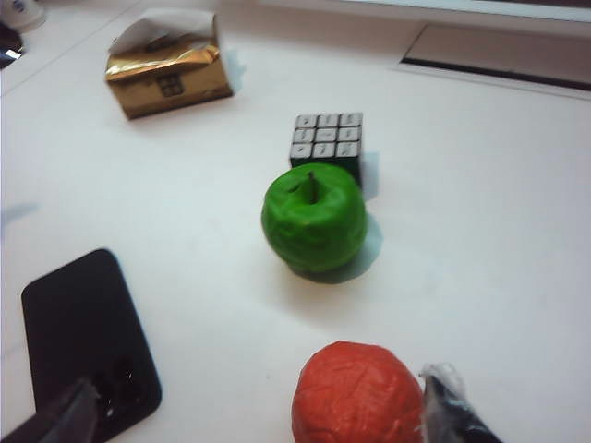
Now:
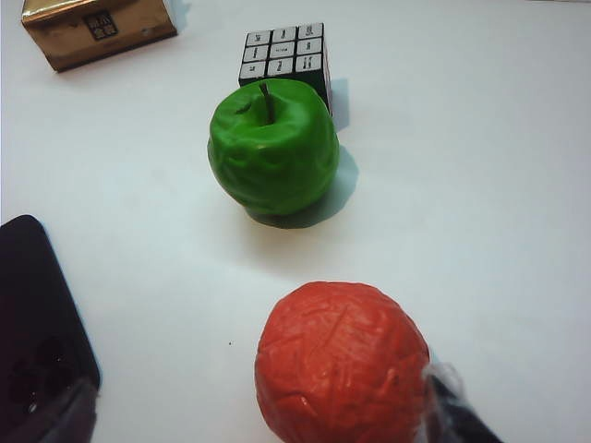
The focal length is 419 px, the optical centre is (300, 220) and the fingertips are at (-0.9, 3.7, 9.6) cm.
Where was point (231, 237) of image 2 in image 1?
[273, 286]
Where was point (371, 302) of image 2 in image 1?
[386, 365]
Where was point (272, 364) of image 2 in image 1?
[307, 405]
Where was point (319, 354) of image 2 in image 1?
[343, 403]
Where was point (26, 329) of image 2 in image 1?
[104, 347]
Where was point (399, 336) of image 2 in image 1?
[405, 395]
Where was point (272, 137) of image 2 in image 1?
[315, 215]
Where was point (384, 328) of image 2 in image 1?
[394, 388]
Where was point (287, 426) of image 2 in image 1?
out of view
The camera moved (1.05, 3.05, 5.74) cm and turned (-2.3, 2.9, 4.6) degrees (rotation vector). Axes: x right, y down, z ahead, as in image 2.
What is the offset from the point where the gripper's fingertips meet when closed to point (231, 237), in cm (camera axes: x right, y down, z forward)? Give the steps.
Match in image 1: (273, 286)
Lens distortion: small
Without the rotation = (273, 286) rotated by (2.3, -2.9, -4.6) degrees = (257, 272)
Parallax in y = 272 - 237 = 35 px
Pixels from centre = 272 - 220 = 52 px
Depth = (focal length · move down - pixels from centre · move ahead) / parallax = (419 · 3.05 - 52 · 5.74) / 35 = (1277.95 - 298.48) / 35 = 979.47 / 35 = 28.0 cm
Right of the camera = (x - centre x) · depth / focal length = (231 - 300) · 28.0 / 419 = -4.6 cm
Down from the camera = (y - centre y) · depth / focal length = (237 - 220) · 28.0 / 419 = 1.1 cm
Offset = (right, down, depth) - fingertips = (-4.6, 1.1, 28.0) - (-0.9, 3.7, 9.6) = (-3.7, -2.6, 18.4) cm
Would closing now pinch that exact spot? no
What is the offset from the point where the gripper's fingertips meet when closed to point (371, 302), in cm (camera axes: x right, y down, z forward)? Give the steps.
Match in image 1: (386, 365)
Lens distortion: small
Without the rotation = (386, 365) rotated by (2.3, -2.9, -4.6) degrees = (374, 339)
Parallax in y = 339 - 302 = 37 px
Pixels from centre = 339 - 220 = 119 px
Depth = (focal length · move down - pixels from centre · move ahead) / parallax = (419 · 3.05 - 119 · 5.74) / 37 = (1277.95 - 683.06) / 37 = 594.89 / 37 = 16.1 cm
Right of the camera = (x - centre x) · depth / focal length = (371 - 300) · 16.1 / 419 = 2.7 cm
Down from the camera = (y - centre y) · depth / focal length = (302 - 220) · 16.1 / 419 = 3.2 cm
Offset = (right, down, depth) - fingertips = (2.7, 3.2, 16.1) - (-0.9, 3.7, 9.6) = (3.6, -0.5, 6.5) cm
Would closing now pinch that exact spot? no
